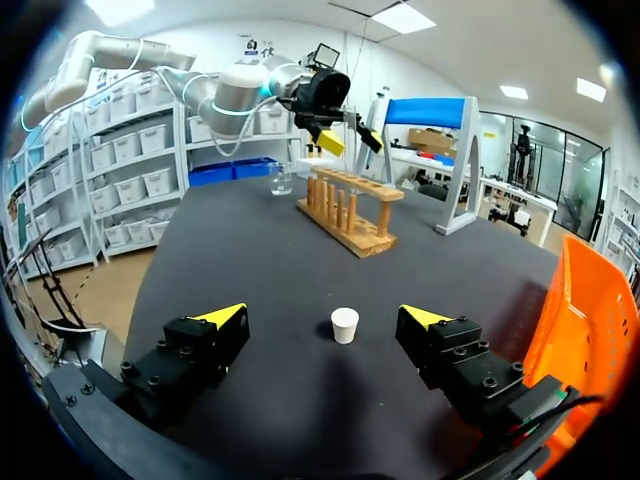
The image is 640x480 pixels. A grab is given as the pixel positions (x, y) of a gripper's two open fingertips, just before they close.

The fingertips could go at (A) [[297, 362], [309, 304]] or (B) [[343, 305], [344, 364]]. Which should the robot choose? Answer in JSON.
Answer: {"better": "B", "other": "misses"}

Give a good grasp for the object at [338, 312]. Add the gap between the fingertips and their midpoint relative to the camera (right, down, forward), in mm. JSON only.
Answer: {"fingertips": [[318, 331], [367, 331]], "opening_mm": 41, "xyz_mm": [15, 82, 162]}

